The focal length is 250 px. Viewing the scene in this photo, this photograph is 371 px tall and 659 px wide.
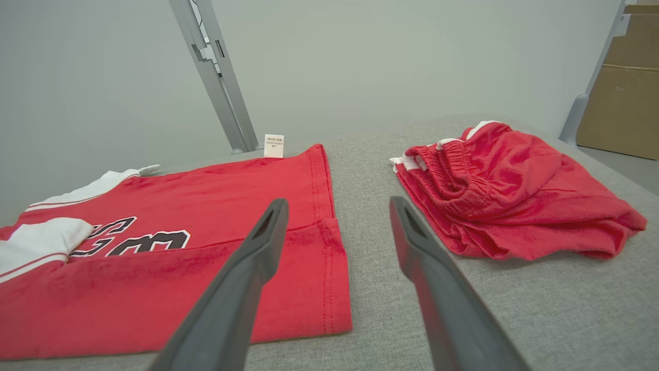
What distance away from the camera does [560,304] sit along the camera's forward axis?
0.165 meters

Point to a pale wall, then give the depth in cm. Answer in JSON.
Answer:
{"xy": [412, 52], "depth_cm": 60.2}

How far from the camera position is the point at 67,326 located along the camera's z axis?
183 millimetres

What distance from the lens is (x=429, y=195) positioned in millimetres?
251

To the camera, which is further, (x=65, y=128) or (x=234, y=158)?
(x=65, y=128)

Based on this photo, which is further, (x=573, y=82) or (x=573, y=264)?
(x=573, y=82)

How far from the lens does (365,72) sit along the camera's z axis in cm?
62.0

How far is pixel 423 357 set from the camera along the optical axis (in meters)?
0.153

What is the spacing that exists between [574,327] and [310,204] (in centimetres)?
22.0

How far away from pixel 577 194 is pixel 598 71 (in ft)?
2.613

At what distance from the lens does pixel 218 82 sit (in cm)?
60.4

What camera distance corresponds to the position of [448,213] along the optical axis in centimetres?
22.1

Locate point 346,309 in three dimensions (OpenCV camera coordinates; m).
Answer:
(0.013, 0.086, 0.174)

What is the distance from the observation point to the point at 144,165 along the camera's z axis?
71.2 cm

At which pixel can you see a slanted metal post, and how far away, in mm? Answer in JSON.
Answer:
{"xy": [215, 77], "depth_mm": 597}

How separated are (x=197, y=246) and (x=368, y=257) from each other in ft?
0.514

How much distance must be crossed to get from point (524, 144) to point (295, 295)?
263 mm

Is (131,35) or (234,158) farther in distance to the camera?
(131,35)

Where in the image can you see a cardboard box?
(623, 102)

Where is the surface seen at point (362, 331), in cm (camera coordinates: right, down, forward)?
(2.3, 9.7, 16.8)
